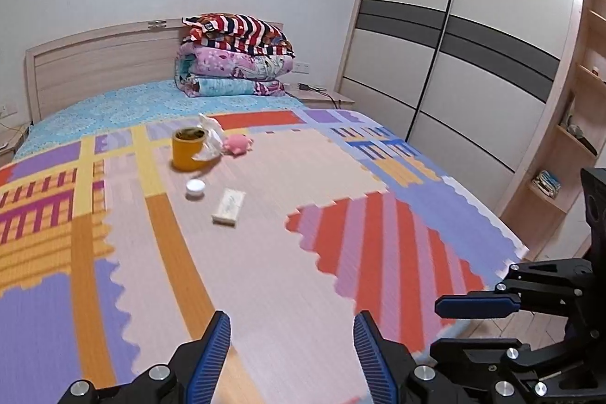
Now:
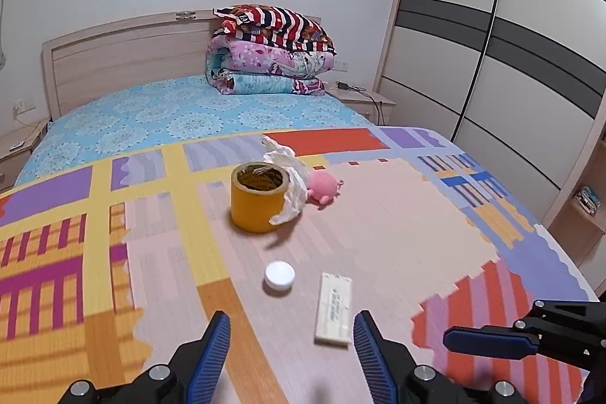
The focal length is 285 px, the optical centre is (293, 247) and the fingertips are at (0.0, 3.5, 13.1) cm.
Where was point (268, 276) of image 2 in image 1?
[187, 186]
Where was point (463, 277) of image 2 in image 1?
[343, 198]
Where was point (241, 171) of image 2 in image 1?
[179, 133]
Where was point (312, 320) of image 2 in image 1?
[213, 212]
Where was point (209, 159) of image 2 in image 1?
[163, 133]
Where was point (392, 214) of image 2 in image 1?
[291, 160]
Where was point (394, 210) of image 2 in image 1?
[293, 158]
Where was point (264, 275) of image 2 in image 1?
[186, 188]
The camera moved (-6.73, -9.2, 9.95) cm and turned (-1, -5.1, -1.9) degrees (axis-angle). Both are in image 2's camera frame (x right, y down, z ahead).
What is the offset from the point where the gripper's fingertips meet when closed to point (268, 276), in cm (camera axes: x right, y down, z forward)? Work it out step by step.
Match in image 1: (187, 186)
Lens distortion: too large to triangulate
Depth by eye ≈ 19.0 cm
Right of the camera = (x - centre x) · depth / focal length = (268 - 293) · 19.0 / 285 = -1.7 cm
Down from the camera = (y - centre y) · depth / focal length = (276 - 247) · 19.0 / 285 = 1.9 cm
From the fingertips = (right, down, depth) - fingertips = (-1.7, 1.9, 19.0) - (0.0, 3.5, 13.1) = (-1.7, -1.6, 5.9) cm
If I closed now, would that point be between the fingertips? no
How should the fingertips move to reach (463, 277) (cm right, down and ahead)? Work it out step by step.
Match in image 1: (343, 198)
Lens distortion: too large to triangulate
Depth by eye ≈ 23.2 cm
Right of the camera ≈ 16.0 cm
Down from the camera ≈ 2.8 cm
From the fingertips = (right, down, depth) - fingertips = (16.0, 2.8, 23.2) - (0.0, 3.5, 13.1) = (16.0, -0.7, 10.1) cm
If I closed now, would that point be between the fingertips? no
